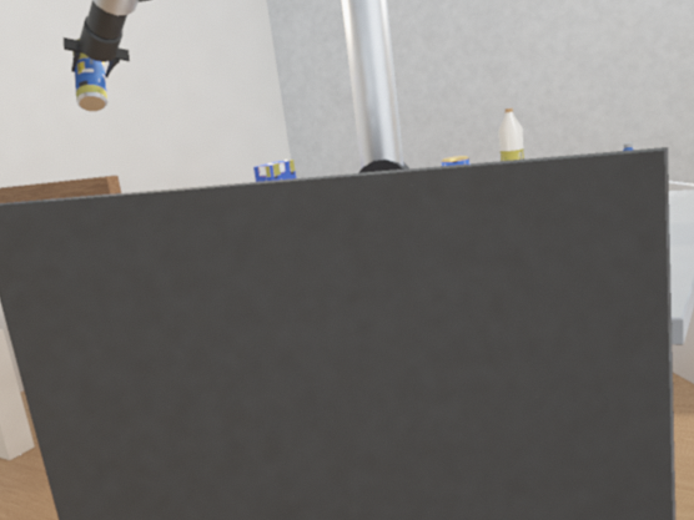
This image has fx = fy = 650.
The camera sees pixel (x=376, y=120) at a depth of 1112 mm.
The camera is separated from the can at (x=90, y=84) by 1156 mm.
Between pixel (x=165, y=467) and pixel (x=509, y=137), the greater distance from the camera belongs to pixel (x=509, y=137).
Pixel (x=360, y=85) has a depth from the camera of 1108 mm.
